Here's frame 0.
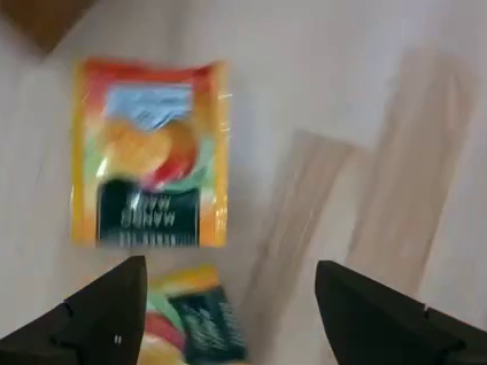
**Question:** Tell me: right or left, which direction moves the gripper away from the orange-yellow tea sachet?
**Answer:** right

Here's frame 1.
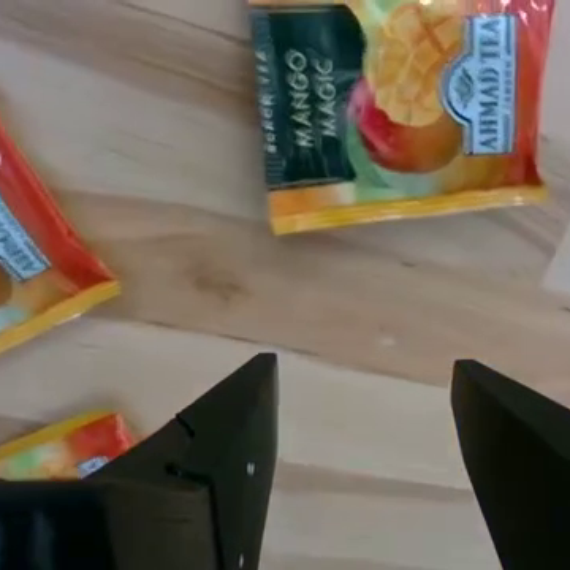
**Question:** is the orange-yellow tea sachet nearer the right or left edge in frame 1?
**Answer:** right

